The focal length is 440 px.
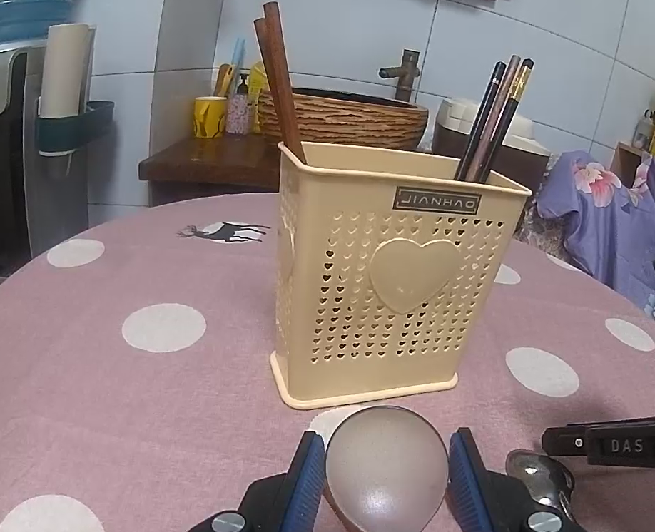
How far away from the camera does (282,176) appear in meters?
0.24

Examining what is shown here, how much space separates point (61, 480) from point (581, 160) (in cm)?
105.7

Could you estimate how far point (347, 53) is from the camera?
114.1 cm

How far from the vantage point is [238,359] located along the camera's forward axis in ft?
1.02

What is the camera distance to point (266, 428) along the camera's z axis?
9.98 inches

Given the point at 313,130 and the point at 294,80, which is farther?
the point at 294,80

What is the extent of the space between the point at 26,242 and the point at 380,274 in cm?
75.7

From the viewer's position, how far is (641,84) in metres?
1.09

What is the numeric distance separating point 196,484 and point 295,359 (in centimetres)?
9.5

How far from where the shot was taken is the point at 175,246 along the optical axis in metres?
0.47

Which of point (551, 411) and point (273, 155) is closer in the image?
point (551, 411)

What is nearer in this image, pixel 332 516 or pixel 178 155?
pixel 332 516

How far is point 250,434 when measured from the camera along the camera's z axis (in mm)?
247

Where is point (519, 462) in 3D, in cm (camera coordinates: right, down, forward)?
(11.8, 12.1, 23.4)

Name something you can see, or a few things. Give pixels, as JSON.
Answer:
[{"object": "translucent grey plastic spoon", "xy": [387, 479]}]

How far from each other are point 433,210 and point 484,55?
114.0 cm

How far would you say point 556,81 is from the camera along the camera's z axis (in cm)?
112.8

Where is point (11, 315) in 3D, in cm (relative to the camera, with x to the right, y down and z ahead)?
(-29.0, 3.1, 32.0)
